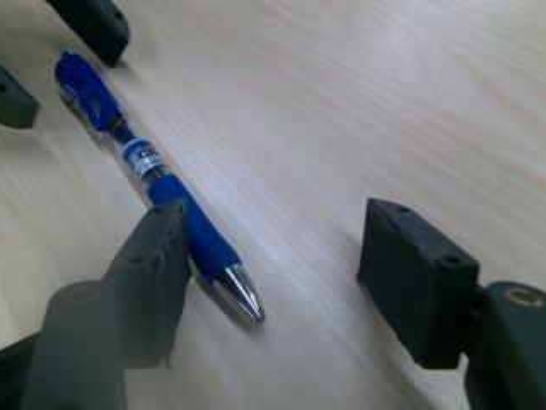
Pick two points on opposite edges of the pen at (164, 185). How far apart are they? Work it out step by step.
Physical size ~ 1.0 cm
Edge pixels: (149, 197), (176, 177)
Size in pixels = sqrt((176 - 149)**2 + (197 - 177)**2) = 34 px
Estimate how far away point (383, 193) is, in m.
0.123
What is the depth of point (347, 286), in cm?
10.8
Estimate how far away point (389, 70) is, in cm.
15.4
